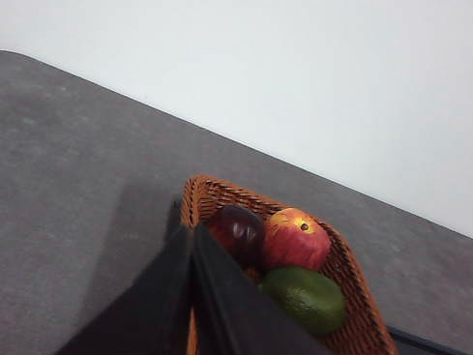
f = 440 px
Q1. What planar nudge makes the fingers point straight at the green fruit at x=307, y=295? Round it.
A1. 10 centimetres to the right, 20 centimetres down.

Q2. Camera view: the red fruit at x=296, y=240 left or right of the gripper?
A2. Right.

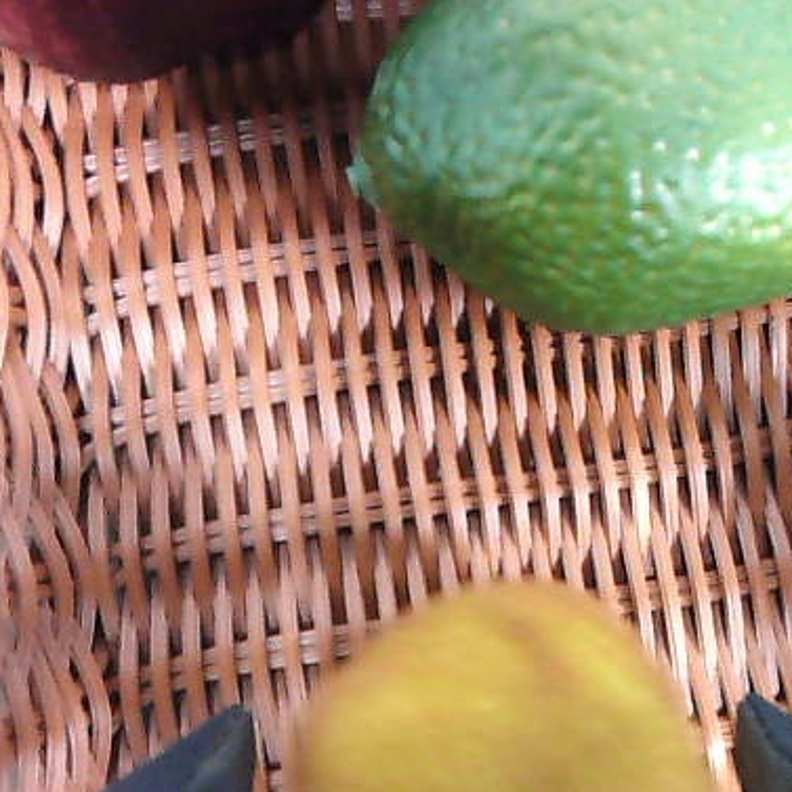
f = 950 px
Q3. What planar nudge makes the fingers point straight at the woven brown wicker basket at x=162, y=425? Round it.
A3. 6 centimetres to the left, 3 centimetres up.

